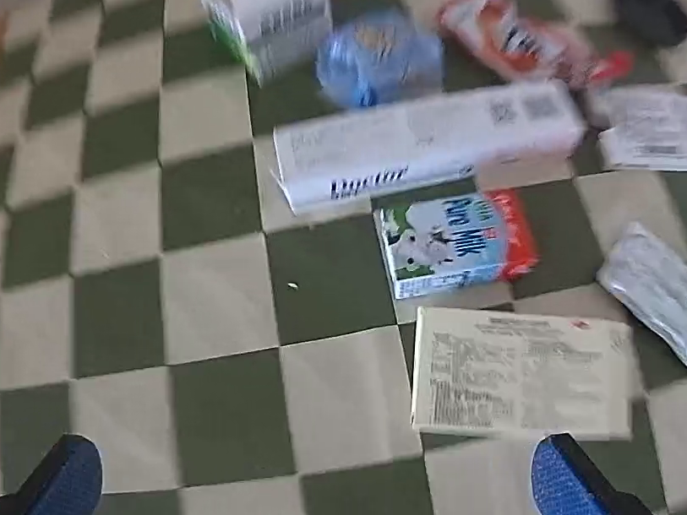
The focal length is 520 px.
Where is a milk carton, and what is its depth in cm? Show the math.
Location: (452, 246)
Endpoints: (447, 197), (466, 286)
Apparent span = sqrt((466 - 447)**2 + (286 - 197)**2) = 91 px
Actual span ~ 5.5 cm
Distance from the camera = focal length * actual span / apparent span = 520 * 5.5 / 91 = 31.4 cm
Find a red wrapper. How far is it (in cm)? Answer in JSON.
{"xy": [524, 39], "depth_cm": 36.0}
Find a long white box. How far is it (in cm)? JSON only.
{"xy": [427, 144], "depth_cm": 31.0}
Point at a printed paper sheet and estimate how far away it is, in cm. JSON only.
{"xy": [520, 385], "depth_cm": 27.9}
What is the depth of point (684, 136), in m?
0.318
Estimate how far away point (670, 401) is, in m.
0.261
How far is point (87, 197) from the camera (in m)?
0.361
